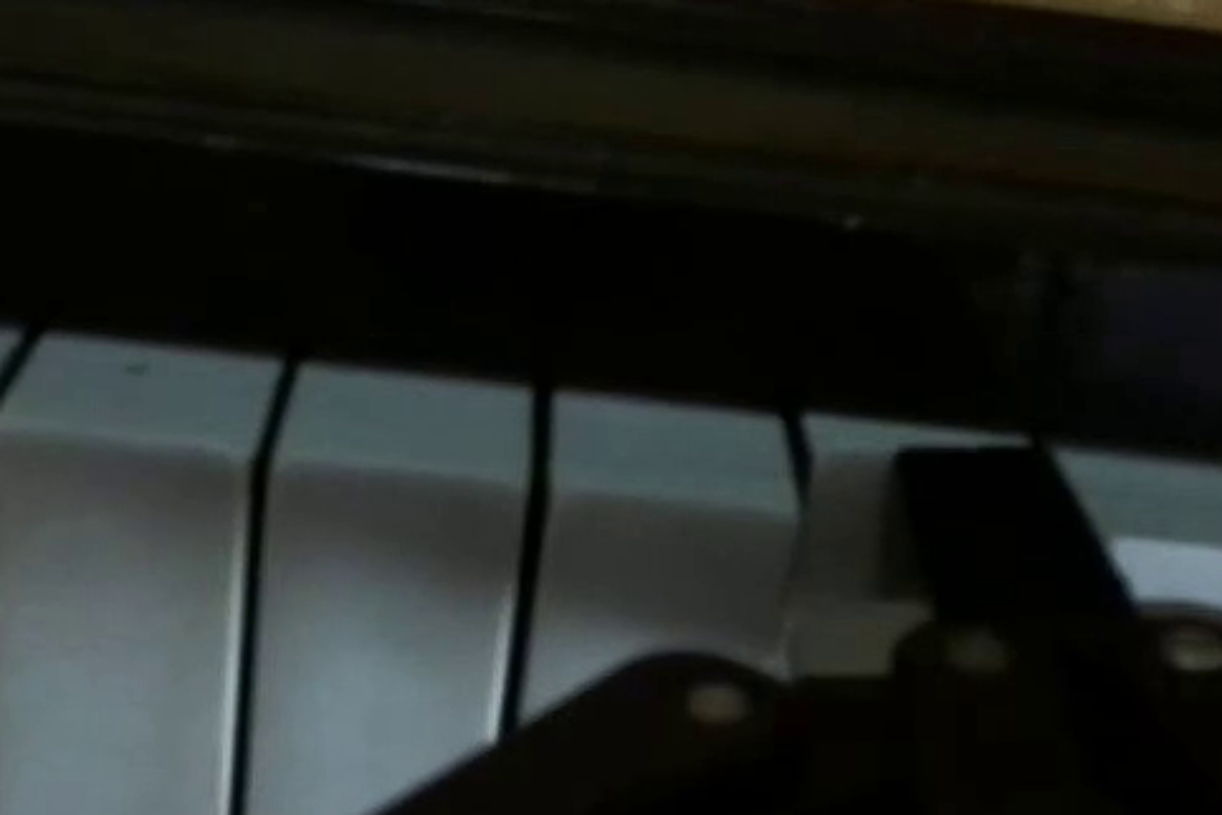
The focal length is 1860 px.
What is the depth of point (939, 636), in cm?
12.8
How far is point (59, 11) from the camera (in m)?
0.179
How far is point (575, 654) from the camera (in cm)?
16.4
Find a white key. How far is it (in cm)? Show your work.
Location: (403, 449)
Edge pixels: (259, 621), (508, 648)
Span in pixels = sqrt((508 - 259)^2 + (648 - 621)^2) = 250 px
Real span: about 2.2 cm
Depth = focal length * real span / span in pixels = 1860 * 2.2 / 250 = 16.4 cm
